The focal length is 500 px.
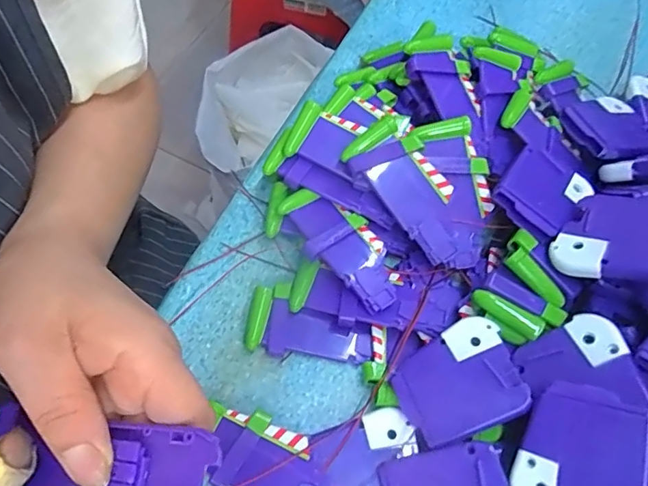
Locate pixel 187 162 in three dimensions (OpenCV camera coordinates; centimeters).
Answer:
(-33.7, -19.9, 120.7)

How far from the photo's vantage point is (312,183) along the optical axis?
12.22 inches

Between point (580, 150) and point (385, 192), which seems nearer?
point (385, 192)

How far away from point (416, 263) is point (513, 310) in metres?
0.06

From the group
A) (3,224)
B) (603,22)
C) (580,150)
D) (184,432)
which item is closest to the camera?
(184,432)

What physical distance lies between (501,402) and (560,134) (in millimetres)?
189

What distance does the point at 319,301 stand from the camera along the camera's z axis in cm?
30.0

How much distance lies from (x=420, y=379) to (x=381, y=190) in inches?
4.41

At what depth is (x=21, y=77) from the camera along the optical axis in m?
0.23

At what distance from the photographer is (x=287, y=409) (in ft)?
0.93

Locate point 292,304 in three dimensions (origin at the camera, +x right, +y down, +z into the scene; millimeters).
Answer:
(-19, 37, 297)

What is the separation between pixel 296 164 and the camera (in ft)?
1.02

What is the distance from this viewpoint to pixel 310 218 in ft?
1.01

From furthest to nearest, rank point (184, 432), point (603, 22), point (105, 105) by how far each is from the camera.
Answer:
1. point (603, 22)
2. point (105, 105)
3. point (184, 432)

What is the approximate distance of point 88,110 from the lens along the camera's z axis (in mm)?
288

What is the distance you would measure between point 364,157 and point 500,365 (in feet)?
0.45

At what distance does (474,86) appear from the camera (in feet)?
1.12

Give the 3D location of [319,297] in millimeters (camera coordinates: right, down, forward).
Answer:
(-3, 33, 302)

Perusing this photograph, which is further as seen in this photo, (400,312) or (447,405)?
(400,312)

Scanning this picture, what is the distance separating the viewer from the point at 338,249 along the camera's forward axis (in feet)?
0.98

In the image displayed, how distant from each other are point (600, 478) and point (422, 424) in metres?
0.08

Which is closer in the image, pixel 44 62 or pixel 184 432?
pixel 184 432

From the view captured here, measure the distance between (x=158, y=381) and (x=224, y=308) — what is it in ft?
0.41
